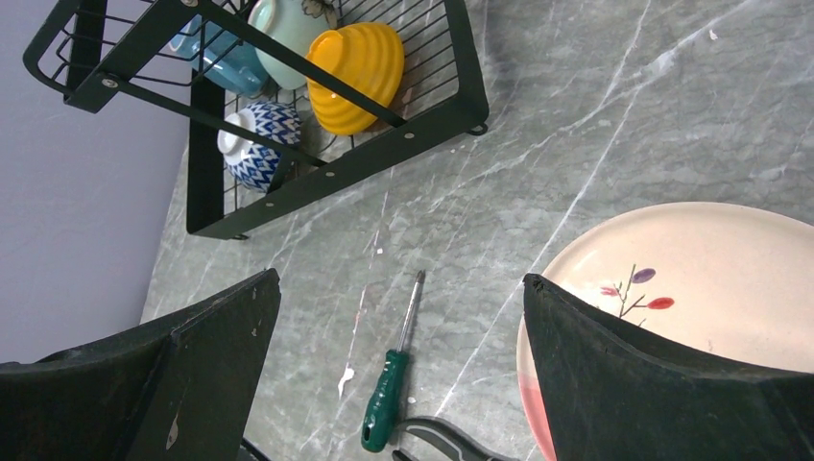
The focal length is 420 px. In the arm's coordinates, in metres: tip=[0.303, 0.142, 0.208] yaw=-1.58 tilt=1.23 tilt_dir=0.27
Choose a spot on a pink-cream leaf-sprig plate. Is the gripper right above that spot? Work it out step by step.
Pink-cream leaf-sprig plate: pixel (710, 259)
Going straight down, the gripper lands at: (571, 311)
Gap right in the image ≈ 0.089 m
Gap up in the image ≈ 0.028 m
Image right, in the arm's axes = (cos(yaw), sin(yaw)) = (cos(-1.58), sin(-1.58)) = (-0.009, -1.000)
Image up, in the arm's axes = (-sin(yaw), cos(yaw)) = (1.000, -0.009)
Move = gap right × image right + gap up × image up = 0.089 × (-0.009, -1.000) + 0.028 × (1.000, -0.009) = (0.027, -0.089) m
Goal = tip + move = (0.303, 0.142) + (0.027, -0.089) = (0.330, 0.053) m
Length of the move = √(0.027² + (-0.089)²) = 0.093 m
Lined up (within 0.02 m)? 0.093 ≥ 0.02, so no
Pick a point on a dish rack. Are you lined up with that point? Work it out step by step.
Dish rack: pixel (331, 176)
Going straight down, the gripper lands at: (571, 311)
Gap right in the image ≈ -0.199 m
Gap up in the image ≈ 0.134 m
Image right, in the arm's axes = (cos(yaw), sin(yaw)) = (cos(-1.58), sin(-1.58)) = (-0.009, -1.000)
Image up, in the arm's axes = (-sin(yaw), cos(yaw)) = (1.000, -0.009)
Move = gap right × image right + gap up × image up = -0.199 × (-0.009, -1.000) + 0.134 × (1.000, -0.009) = (0.136, 0.198) m
Goal = tip + move = (0.303, 0.142) + (0.136, 0.198) = (0.439, 0.340) m
Length of the move = √(0.136² + 0.198²) = 0.240 m
Lined up (within 0.02 m)? 0.240 ≥ 0.02, so no
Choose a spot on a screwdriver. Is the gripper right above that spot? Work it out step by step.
Screwdriver: pixel (389, 399)
Going straight down, the gripper lands at: (571, 311)
Gap right in the image ≈ -0.155 m
Gap up in the image ≈ -0.069 m
Image right, in the arm's axes = (cos(yaw), sin(yaw)) = (cos(-1.58), sin(-1.58)) = (-0.009, -1.000)
Image up, in the arm's axes = (-sin(yaw), cos(yaw)) = (1.000, -0.009)
Move = gap right × image right + gap up × image up = -0.155 × (-0.009, -1.000) + (-0.069) × (1.000, -0.009) = (-0.068, 0.156) m
Goal = tip + move = (0.303, 0.142) + (-0.068, 0.156) = (0.235, 0.298) m
Length of the move = √((-0.068)² + 0.156²) = 0.170 m
Lined up (within 0.02 m)? 0.170 ≥ 0.02, so no
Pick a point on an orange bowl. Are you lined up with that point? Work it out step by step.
Orange bowl: pixel (355, 62)
Going straight down, the gripper lands at: (571, 311)
Gap right in the image ≈ -0.157 m
Gap up in the image ≈ 0.235 m
Image right, in the arm's axes = (cos(yaw), sin(yaw)) = (cos(-1.58), sin(-1.58)) = (-0.009, -1.000)
Image up, in the arm's axes = (-sin(yaw), cos(yaw)) = (1.000, -0.009)
Move = gap right × image right + gap up × image up = -0.157 × (-0.009, -1.000) + 0.235 × (1.000, -0.009) = (0.236, 0.155) m
Goal = tip + move = (0.303, 0.142) + (0.236, 0.155) = (0.539, 0.297) m
Length of the move = √(0.236² + 0.155²) = 0.282 m
Lined up (within 0.02 m)? 0.282 ≥ 0.02, so no
